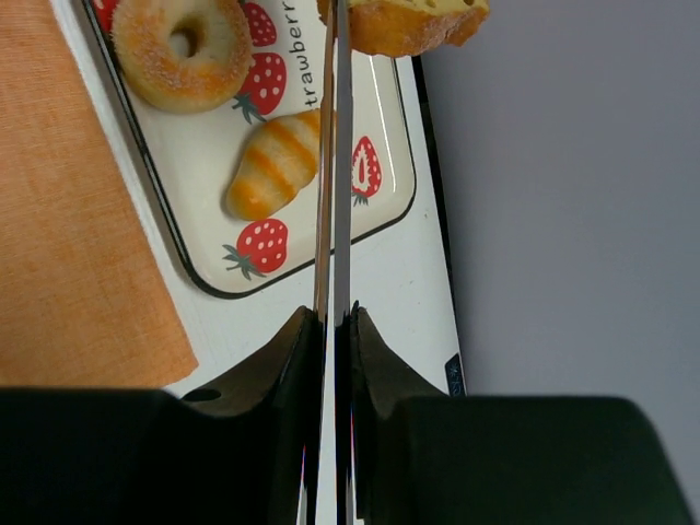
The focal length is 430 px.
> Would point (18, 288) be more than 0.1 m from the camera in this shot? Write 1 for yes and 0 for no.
1
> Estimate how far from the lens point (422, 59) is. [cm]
That's 48.0 cm.
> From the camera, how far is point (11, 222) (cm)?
The camera is 25.0 cm from point (11, 222).
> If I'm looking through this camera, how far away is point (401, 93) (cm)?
Maybe 43.8 cm.
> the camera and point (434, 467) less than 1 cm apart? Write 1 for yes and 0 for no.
0
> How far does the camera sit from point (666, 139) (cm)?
Around 34.0 cm.
